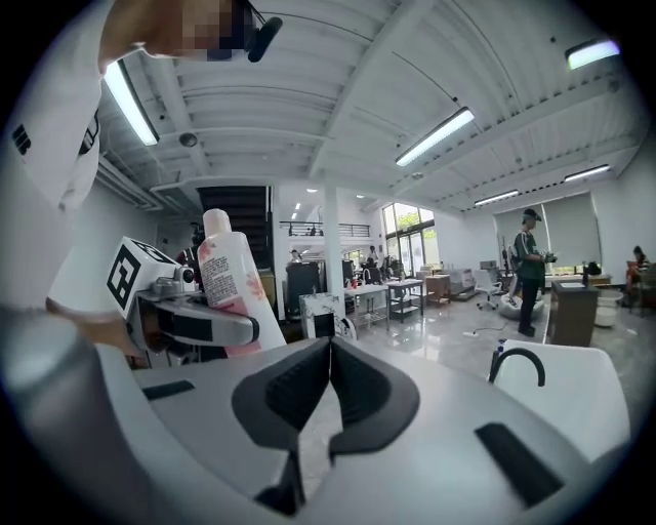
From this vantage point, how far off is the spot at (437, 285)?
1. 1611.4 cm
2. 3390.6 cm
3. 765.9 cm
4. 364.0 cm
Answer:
4
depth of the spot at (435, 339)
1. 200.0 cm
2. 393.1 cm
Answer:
1
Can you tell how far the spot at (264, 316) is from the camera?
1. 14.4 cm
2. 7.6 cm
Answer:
1
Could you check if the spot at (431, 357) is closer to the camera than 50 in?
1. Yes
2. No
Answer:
2
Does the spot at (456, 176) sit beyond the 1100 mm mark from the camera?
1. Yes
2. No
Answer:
1
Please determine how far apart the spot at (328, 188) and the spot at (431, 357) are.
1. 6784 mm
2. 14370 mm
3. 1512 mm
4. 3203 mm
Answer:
4
